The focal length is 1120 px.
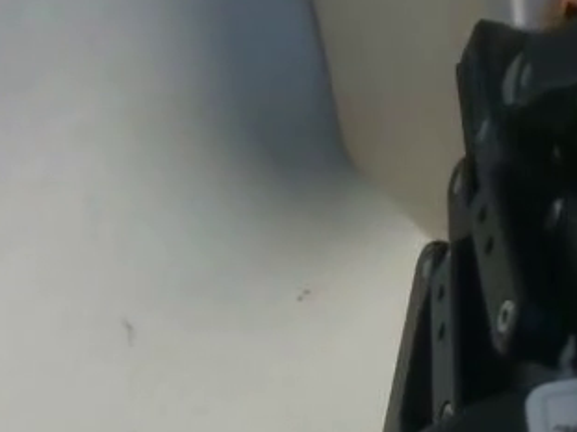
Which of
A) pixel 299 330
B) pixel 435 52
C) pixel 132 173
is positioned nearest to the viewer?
pixel 435 52

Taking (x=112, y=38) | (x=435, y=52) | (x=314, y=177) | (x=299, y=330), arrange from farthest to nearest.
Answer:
(x=299, y=330) > (x=314, y=177) > (x=112, y=38) > (x=435, y=52)

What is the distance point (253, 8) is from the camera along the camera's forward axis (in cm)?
38.9

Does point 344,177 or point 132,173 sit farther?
point 344,177

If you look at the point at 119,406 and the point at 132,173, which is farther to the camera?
the point at 119,406

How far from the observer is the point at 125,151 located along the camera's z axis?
0.392m

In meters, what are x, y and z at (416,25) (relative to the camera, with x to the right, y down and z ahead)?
(0.035, -0.052, 0.307)

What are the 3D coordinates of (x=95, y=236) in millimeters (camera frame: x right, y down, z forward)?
(-68, 7, 403)

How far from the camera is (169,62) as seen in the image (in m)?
0.383

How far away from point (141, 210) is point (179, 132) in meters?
0.032

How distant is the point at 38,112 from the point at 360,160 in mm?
122

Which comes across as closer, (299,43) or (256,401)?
(299,43)

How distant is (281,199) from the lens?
0.439 m

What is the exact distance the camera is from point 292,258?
45.9 cm

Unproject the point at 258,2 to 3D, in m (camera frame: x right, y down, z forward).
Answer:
(-0.010, -0.073, 0.389)

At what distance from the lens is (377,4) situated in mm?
330

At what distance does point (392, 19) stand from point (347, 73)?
0.066 meters

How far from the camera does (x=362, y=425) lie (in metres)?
0.541

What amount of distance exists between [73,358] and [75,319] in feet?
0.059

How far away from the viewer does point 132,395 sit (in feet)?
1.479

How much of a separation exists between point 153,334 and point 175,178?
6.9 cm

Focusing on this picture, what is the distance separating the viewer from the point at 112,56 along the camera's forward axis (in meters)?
0.371

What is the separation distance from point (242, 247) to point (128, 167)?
0.216 feet
